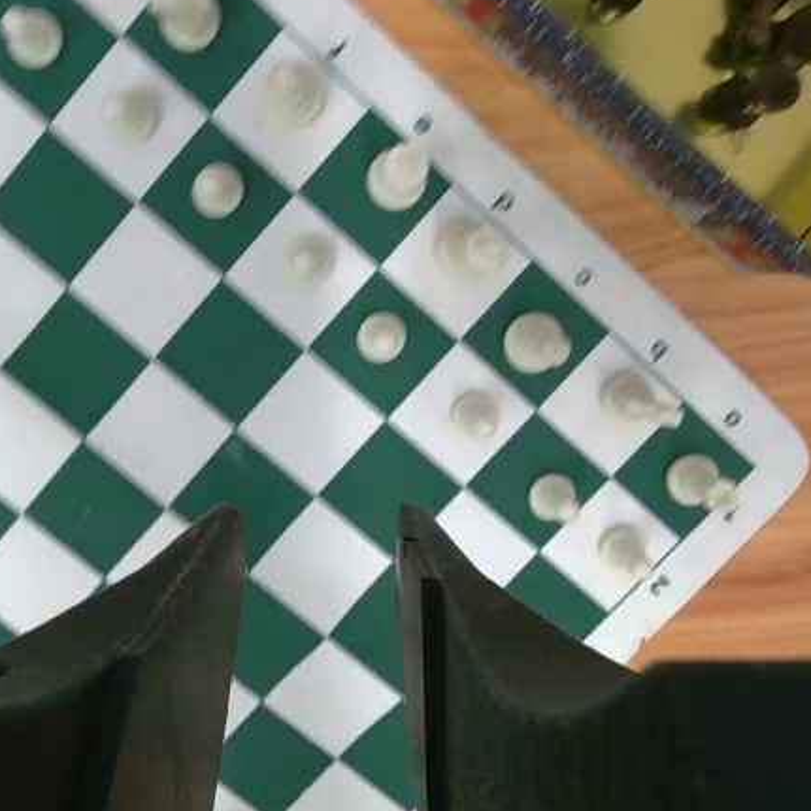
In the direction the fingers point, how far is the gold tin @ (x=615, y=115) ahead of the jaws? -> 135 millimetres
